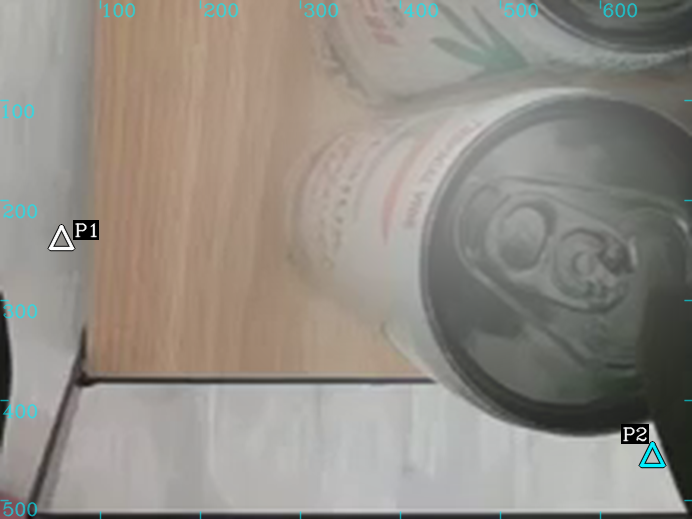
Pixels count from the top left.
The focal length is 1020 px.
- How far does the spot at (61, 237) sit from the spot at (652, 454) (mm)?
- Roughly 229 mm
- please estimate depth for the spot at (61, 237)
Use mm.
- Roughly 344 mm
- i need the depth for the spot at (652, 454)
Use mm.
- Roughly 394 mm
